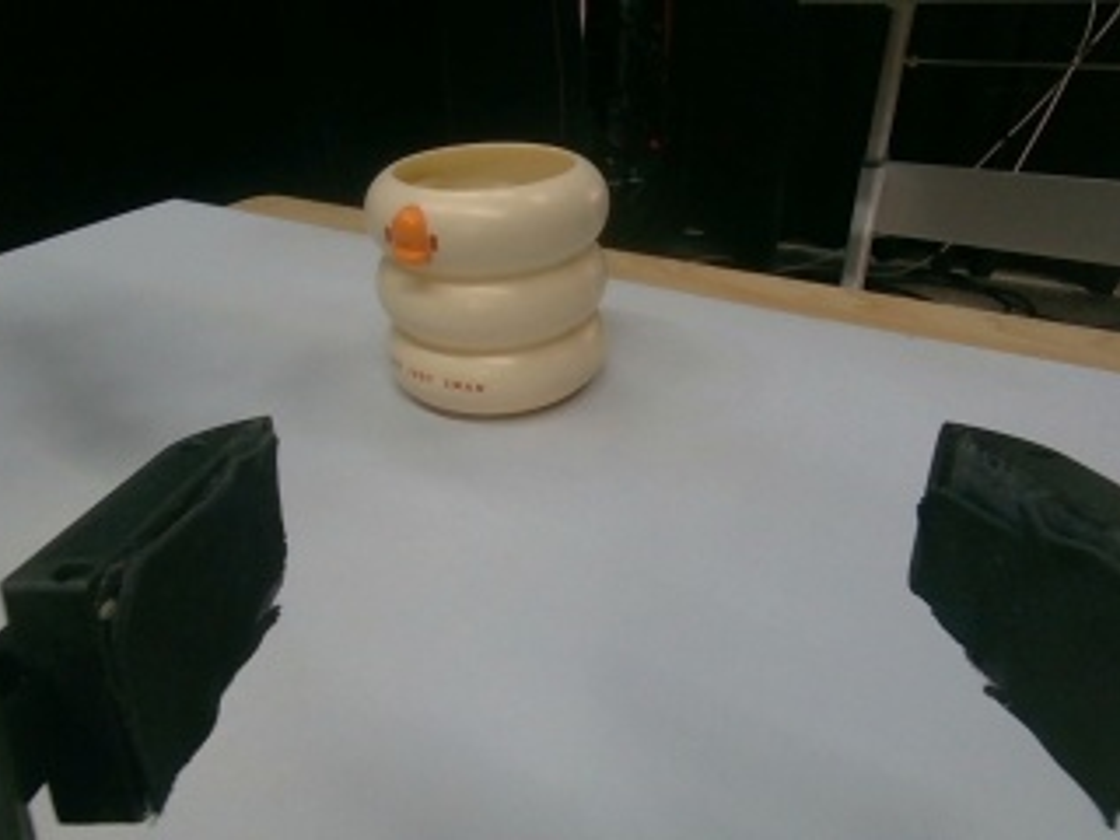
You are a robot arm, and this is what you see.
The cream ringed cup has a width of 93 mm.
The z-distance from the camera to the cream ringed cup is 299 mm.
